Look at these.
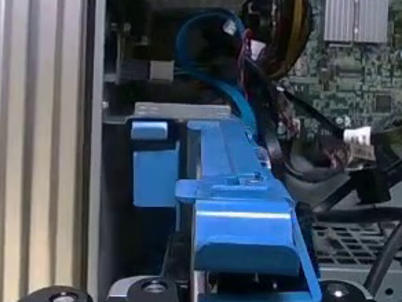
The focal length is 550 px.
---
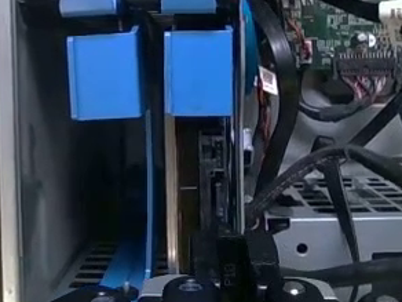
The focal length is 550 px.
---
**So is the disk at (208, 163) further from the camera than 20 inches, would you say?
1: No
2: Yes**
1

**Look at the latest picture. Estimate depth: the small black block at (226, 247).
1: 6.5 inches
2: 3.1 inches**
1

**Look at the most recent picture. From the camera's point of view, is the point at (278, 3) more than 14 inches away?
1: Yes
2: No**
2

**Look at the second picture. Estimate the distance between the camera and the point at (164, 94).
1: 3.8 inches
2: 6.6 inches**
2

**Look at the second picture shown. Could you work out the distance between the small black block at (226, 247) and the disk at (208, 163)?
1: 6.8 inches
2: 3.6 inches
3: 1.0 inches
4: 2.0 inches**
3

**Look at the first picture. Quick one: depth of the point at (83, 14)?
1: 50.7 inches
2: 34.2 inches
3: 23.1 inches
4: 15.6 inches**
4

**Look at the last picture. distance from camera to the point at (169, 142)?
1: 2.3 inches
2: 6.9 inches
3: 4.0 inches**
2

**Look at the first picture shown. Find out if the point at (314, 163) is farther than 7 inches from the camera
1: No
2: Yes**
2

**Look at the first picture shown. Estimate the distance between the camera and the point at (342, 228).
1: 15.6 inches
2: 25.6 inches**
1

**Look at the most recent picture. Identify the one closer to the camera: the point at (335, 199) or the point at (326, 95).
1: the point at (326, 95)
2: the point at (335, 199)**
2

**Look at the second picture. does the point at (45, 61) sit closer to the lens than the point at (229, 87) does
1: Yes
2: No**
2

